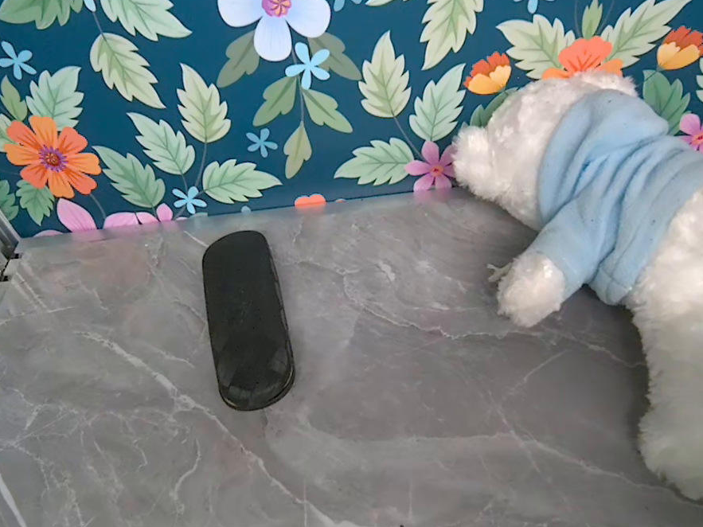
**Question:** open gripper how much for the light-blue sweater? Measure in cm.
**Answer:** 11.7

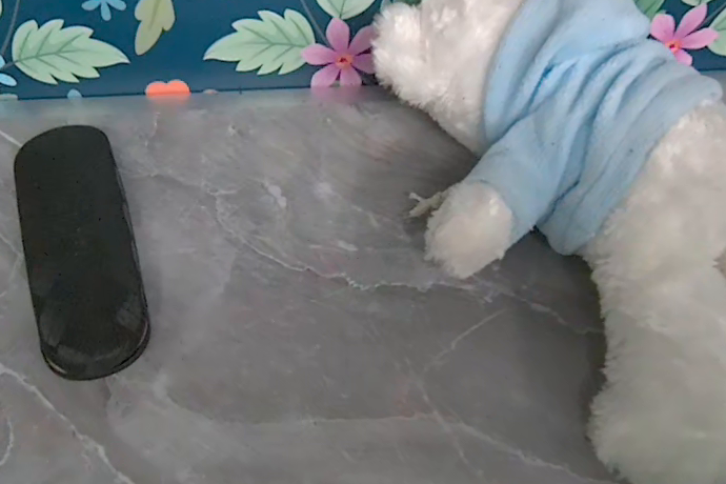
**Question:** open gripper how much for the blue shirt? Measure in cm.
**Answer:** 11.5

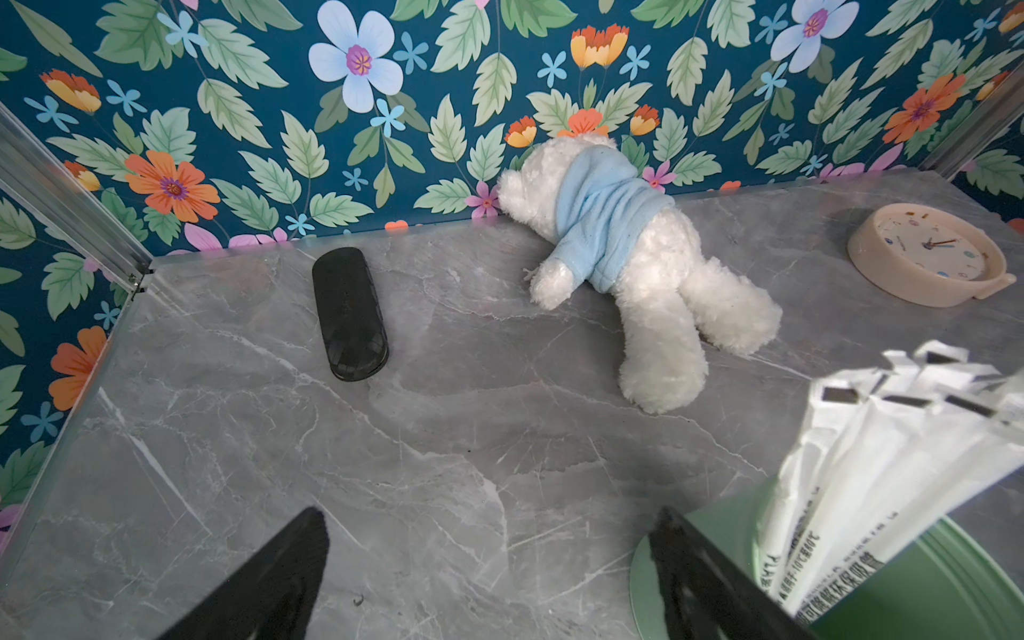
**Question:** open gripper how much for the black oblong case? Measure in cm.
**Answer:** 6.0

